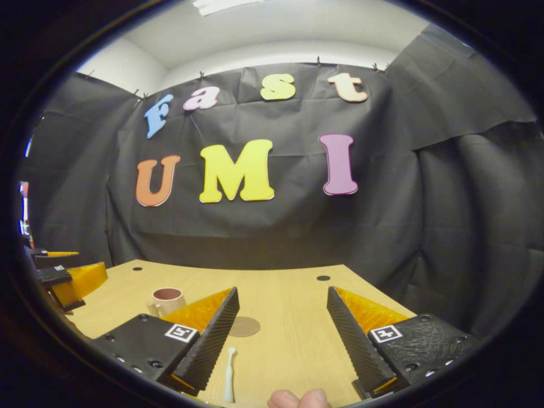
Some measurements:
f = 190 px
From this vantage point, how far off is the spot at (x=255, y=133), in centimeters? Format: JSON

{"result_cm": 80.5}

Can you tell me which is farther away, the spot at (x=268, y=206) or the spot at (x=218, y=84)? Format: JSON

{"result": "spot at (x=218, y=84)"}

What's the z-distance of the spot at (x=433, y=187) from the camera, in centimeters? Format: JSON

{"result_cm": 57.0}

what depth is the spot at (x=275, y=179) at
(in centimeters) Format: JSON

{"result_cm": 76.0}

Tell me the distance from the viewpoint to the spot at (x=326, y=233). (in centimeters) Format: JSON

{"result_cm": 72.5}

Say the depth of the spot at (x=254, y=227). (in centimeters) Format: JSON

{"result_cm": 75.0}

what's the real distance the spot at (x=275, y=179) to the spot at (x=268, y=206)
(in centimeters) Format: JSON

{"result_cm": 13.0}

Distance of the spot at (x=433, y=187) relative to the spot at (x=255, y=133), in centimeters? Format: JSON

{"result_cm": 87.7}

